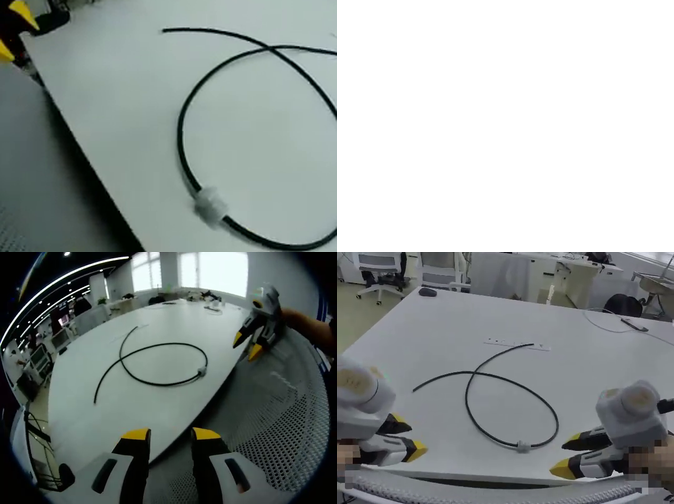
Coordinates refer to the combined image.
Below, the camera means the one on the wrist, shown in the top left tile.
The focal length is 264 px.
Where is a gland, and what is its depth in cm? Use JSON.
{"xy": [211, 207], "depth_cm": 23.3}
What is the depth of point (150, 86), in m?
0.363
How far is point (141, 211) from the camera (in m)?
0.253
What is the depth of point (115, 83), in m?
0.376
